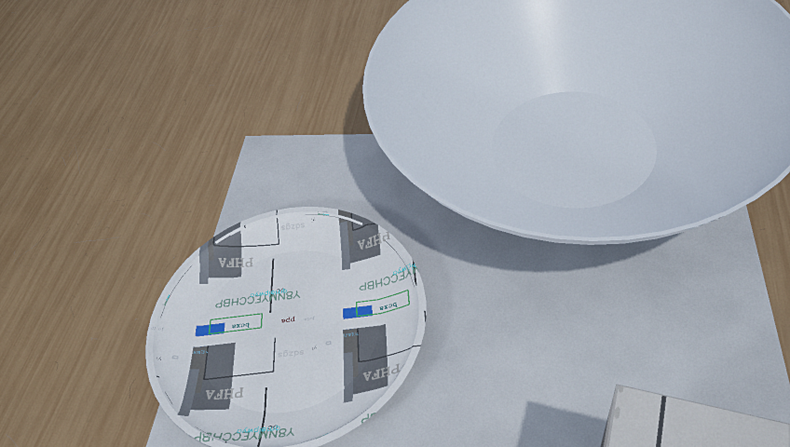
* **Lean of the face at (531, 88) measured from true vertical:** 55 degrees
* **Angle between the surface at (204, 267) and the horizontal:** 24 degrees
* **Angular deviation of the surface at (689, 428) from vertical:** 90 degrees
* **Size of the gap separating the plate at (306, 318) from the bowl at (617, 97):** 3.8 cm
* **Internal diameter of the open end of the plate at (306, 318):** 13.7 cm
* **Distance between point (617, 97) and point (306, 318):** 23.4 cm
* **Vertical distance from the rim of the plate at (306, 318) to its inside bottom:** 0.9 cm
